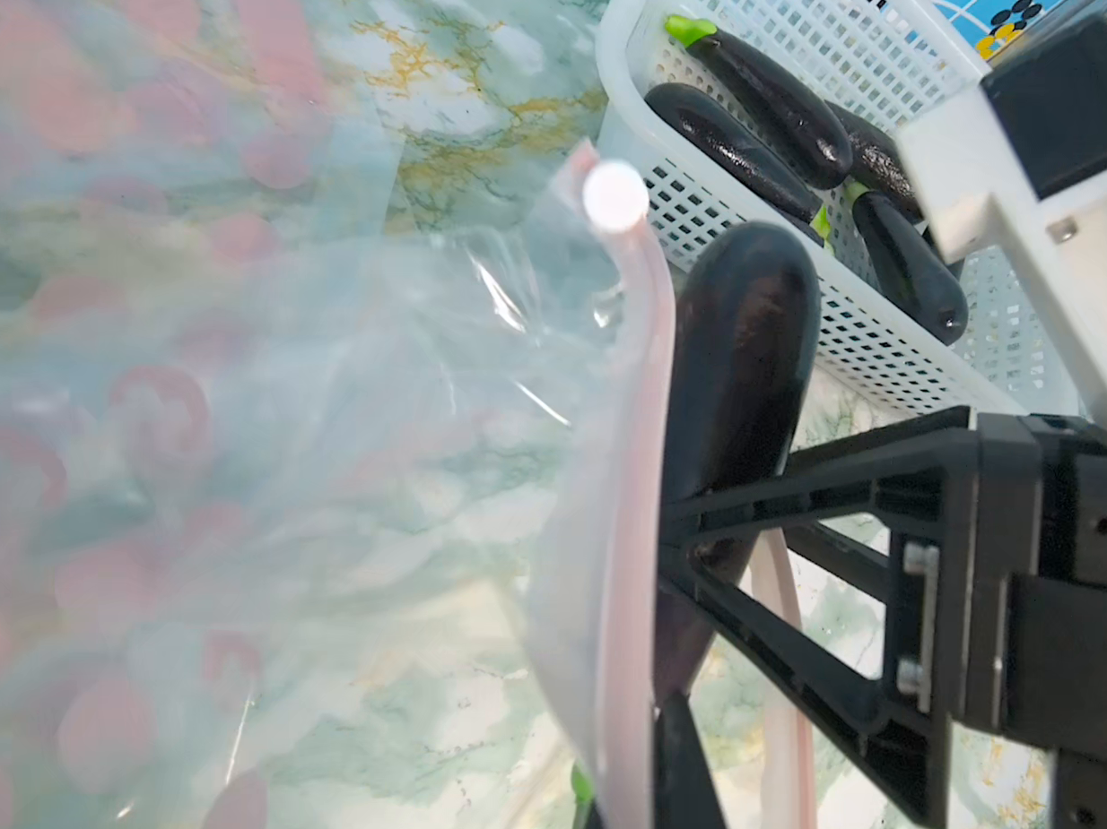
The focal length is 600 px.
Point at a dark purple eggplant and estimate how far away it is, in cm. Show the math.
Position in the image: (785, 106)
Edge pixels: (703, 19), (846, 176)
Apparent size = sqrt((846 - 703)^2 + (176 - 19)^2) = 212 px
Actual size ≈ 14.4 cm
Depth = focal length * actual size / apparent size = 600 * 14.4 / 212 = 40.8 cm
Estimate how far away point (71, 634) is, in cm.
19.8
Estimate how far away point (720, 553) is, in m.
0.157
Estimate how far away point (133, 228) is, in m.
0.237
